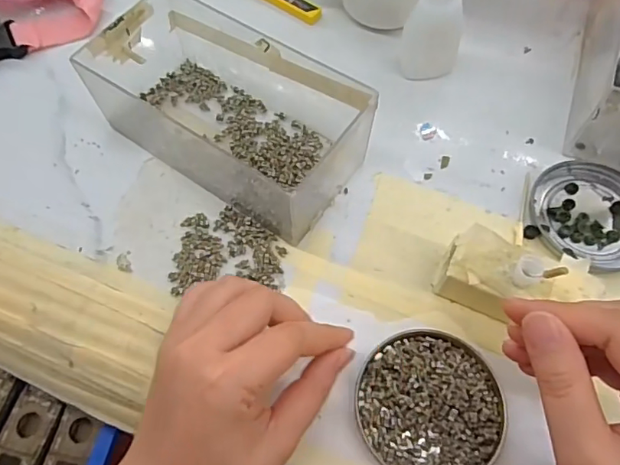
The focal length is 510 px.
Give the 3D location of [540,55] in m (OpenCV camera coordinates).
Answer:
(0.185, -0.143, 0.411)

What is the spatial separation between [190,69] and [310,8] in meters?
0.115

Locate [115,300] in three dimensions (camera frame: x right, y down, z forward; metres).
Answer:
(-0.120, 0.041, 0.313)

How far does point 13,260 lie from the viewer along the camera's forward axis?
328mm

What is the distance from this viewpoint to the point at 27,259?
328 millimetres

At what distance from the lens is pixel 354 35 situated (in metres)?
0.428

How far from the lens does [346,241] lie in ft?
1.106

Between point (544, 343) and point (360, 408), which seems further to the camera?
point (360, 408)

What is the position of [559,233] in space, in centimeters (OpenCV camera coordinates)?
(16.3, 0.0, 33.9)

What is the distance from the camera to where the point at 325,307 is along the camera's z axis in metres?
0.315

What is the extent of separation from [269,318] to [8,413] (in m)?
0.454

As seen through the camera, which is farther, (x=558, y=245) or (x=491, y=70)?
(x=491, y=70)

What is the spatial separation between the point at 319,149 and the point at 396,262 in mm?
97

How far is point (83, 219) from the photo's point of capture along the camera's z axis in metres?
0.344

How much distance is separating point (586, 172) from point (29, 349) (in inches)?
14.98

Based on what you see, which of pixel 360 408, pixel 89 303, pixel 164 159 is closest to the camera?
pixel 360 408

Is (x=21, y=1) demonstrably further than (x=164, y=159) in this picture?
Yes

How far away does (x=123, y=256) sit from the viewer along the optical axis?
33.4 cm

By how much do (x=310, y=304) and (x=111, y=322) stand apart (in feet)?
0.394

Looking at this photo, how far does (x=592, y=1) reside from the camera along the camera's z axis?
431 millimetres

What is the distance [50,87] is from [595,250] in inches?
16.43

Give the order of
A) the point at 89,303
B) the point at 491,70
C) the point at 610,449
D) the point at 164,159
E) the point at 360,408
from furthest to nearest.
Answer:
the point at 491,70 > the point at 164,159 > the point at 89,303 > the point at 360,408 > the point at 610,449

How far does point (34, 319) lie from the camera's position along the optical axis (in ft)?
1.011
